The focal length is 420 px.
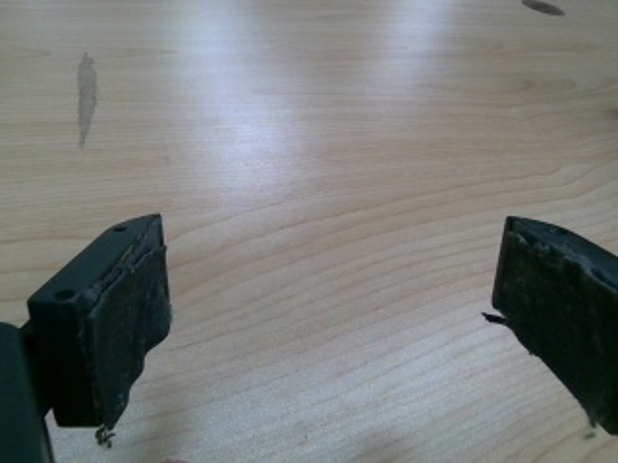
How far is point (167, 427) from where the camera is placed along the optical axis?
10.9 centimetres

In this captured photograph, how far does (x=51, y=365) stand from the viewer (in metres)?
0.064

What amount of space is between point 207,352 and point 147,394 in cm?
2.0

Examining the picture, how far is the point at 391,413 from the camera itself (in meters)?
0.123

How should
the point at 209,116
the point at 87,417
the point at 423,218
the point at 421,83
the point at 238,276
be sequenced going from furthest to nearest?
the point at 421,83 → the point at 209,116 → the point at 423,218 → the point at 238,276 → the point at 87,417

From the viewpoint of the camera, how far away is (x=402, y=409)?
12.5 cm

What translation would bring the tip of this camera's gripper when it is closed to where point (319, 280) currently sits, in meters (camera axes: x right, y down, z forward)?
(-0.001, 0.010, 0.039)

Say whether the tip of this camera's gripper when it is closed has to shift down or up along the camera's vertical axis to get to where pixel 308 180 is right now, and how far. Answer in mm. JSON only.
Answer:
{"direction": "up", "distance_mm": 31}

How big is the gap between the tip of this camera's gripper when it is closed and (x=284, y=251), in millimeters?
47

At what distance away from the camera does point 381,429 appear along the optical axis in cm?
11.9

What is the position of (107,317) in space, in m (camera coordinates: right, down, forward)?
(-0.033, 0.014, 0.068)

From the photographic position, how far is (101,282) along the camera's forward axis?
2.65 inches

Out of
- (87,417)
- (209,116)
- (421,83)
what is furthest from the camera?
(421,83)

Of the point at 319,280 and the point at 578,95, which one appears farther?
the point at 578,95

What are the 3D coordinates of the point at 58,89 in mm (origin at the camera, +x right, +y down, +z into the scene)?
(-128, -73, 208)

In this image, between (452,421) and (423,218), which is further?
(423,218)

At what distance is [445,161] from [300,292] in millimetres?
121

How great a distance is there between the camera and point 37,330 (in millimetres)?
62

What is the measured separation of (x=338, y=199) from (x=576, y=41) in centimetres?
37.0

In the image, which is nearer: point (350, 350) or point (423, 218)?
point (350, 350)

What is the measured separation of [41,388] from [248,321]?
0.245 ft

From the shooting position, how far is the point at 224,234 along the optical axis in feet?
0.524

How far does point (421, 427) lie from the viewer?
0.122 metres

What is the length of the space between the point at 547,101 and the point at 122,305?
1.049 feet

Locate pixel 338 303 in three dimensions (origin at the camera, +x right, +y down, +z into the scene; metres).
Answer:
(0.010, 0.025, 0.147)

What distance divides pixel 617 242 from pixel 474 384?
0.120 meters

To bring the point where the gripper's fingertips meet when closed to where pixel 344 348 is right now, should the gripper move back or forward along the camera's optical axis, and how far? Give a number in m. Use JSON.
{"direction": "forward", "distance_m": 0.021}
